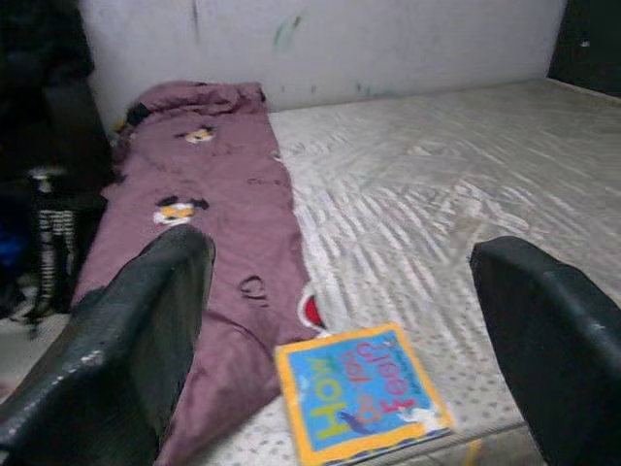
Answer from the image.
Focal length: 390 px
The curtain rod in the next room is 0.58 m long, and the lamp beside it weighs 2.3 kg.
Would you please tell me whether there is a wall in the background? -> Yes, there is.
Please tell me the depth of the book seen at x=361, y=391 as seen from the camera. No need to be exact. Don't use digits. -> Four hundred ninety-five millimetres.
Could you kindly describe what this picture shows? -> Two dark gripper fingers reach over a colourful square book lying on a pale patterned surface, beside a long mauve cloth with cartoon designs and in front of a light wall.
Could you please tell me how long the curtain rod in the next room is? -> The curtain rod in the next room is 0.58 m long.
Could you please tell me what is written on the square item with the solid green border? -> Its border is actually yellow-orange; it includes the word "How".
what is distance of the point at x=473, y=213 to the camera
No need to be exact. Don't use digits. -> Eight hundred forty millimetres.
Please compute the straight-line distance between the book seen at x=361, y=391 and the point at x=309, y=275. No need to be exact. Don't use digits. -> Two hundred thirty-nine millimetres.
